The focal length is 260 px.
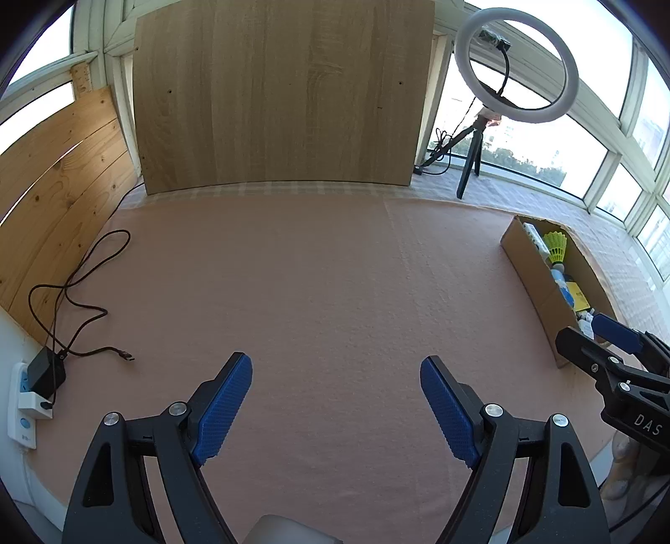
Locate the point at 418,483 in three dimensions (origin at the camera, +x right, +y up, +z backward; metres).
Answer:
(0.076, -0.184, -0.178)

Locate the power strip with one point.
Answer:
(24,406)

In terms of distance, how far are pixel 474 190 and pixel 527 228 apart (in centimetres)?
22.4

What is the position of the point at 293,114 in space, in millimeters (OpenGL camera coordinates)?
(-75, 296, -370)

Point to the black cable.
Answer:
(68, 285)

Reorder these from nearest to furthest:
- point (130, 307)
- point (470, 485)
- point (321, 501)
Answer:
point (470, 485) → point (321, 501) → point (130, 307)

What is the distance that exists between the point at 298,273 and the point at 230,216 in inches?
6.62

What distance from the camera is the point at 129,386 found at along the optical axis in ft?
0.655

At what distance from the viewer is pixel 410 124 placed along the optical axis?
0.397 meters

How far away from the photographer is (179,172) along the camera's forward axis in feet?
1.321

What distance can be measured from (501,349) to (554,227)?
12.76 inches

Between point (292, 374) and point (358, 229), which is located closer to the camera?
point (292, 374)

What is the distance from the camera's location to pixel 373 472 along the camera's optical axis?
7.29 inches

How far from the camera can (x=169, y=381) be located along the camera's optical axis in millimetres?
214

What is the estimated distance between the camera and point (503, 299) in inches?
12.67

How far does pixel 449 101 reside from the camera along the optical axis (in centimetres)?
46.3

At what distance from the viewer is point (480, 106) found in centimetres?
39.4

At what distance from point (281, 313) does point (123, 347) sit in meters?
0.208

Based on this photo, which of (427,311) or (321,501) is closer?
(321,501)
